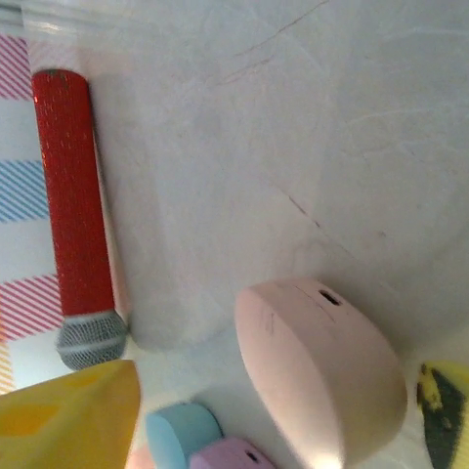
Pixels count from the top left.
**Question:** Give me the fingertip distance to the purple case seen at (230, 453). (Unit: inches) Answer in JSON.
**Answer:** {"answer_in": 4.0}

